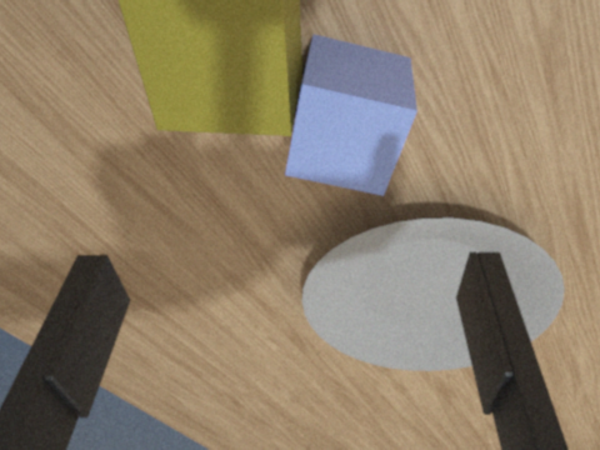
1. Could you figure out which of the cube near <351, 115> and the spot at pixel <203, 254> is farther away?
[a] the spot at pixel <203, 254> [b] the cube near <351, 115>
[a]
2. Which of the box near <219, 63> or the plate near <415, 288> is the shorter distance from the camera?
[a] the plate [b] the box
[b]
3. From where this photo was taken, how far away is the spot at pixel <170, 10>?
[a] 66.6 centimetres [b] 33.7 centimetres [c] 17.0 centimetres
[c]
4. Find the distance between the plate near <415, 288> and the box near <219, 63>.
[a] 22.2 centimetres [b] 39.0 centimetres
[a]
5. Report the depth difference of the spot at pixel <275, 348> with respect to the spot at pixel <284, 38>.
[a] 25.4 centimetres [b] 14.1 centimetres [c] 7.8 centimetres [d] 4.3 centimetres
[a]
